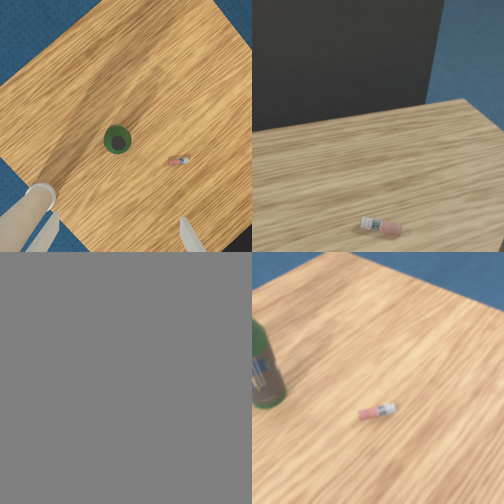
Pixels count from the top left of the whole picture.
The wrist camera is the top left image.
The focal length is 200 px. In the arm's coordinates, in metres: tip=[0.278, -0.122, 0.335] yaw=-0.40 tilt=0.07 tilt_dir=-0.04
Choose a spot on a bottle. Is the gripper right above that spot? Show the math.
Bottle: pixel (117, 140)
Going straight down, the gripper lands at: (114, 148)
Offset right in the image ≈ 0.005 m
Offset up in the image ≈ 0.021 m
Image right, in the arm's axes = (cos(yaw), sin(yaw)) = (cos(-0.40), sin(-0.40)) = (0.921, -0.389)
Image up, in the arm's axes = (-sin(yaw), cos(yaw)) = (0.389, 0.921)
Move = offset right × image right + offset up × image up = 0.005 × (0.921, -0.389) + 0.021 × (0.389, 0.921) = (0.013, 0.017) m
Target = tip + move = (0.278, -0.122) + (0.013, 0.017) = (0.291, -0.105) m
Length of the move = √(0.013² + 0.017²) = 0.021 m
Lined up (within 0.02 m)? 0.021 ≥ 0.02, so no
